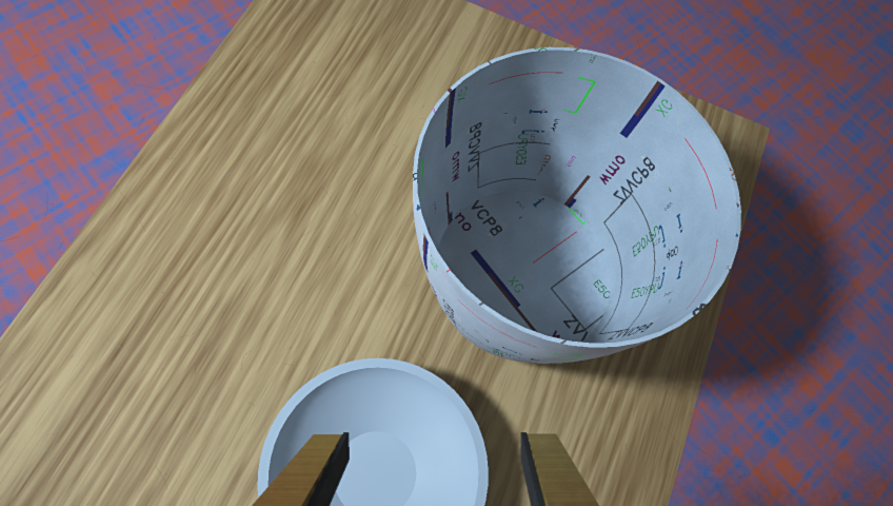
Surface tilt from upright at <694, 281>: 5 deg
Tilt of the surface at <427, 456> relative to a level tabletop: 33 deg
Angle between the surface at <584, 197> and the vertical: 13 deg
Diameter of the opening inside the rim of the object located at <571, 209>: 14.1 cm
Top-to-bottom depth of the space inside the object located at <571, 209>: 11.1 cm
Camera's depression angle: 68 deg
